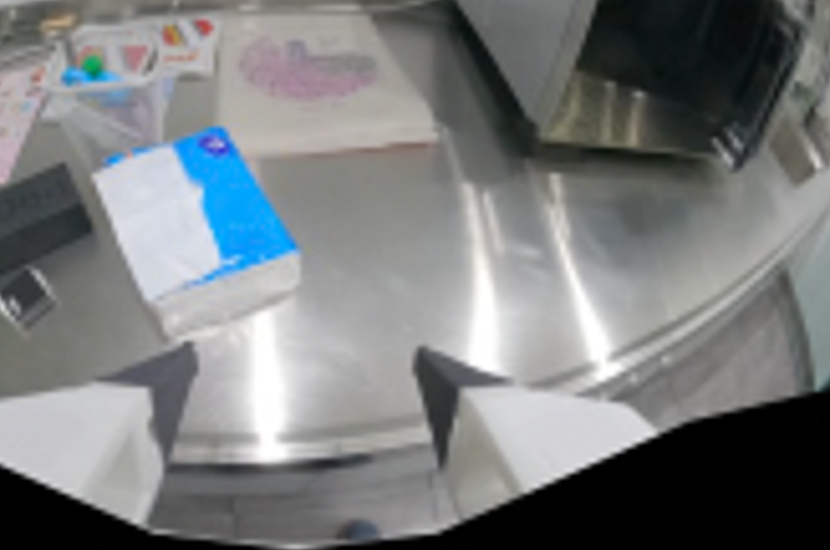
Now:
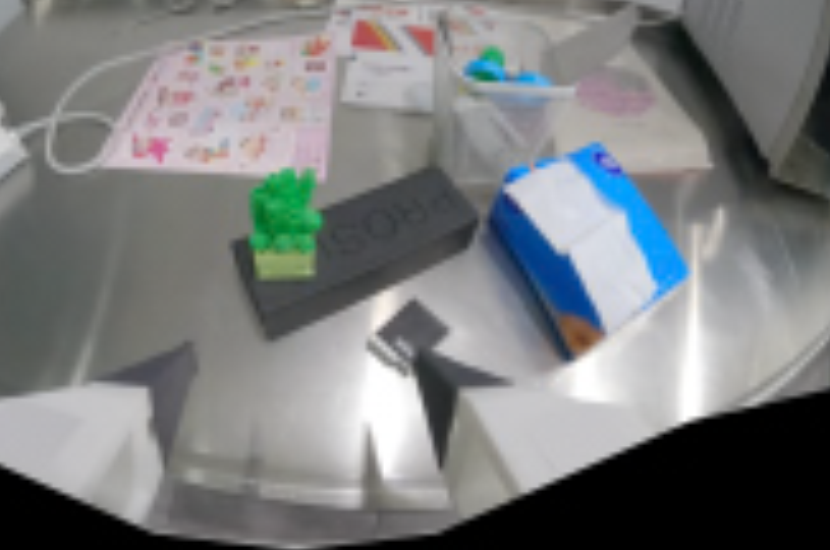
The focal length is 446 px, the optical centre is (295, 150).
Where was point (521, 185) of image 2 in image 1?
[109, 171]
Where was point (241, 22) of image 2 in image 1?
[2, 59]
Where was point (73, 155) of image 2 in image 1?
out of view
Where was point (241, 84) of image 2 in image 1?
out of view
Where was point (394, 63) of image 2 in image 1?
hidden
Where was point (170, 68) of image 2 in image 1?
out of view
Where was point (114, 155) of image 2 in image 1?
out of view
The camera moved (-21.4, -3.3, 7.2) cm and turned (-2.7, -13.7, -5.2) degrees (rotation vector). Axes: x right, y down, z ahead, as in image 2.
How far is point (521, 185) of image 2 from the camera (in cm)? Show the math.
In image 1: (109, 171)
Lens distortion: too large to triangulate
Estimated depth ≈ 27.0 cm
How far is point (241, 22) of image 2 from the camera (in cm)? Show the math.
In image 1: (2, 59)
Lens distortion: too large to triangulate
Estimated depth ≈ 55.0 cm
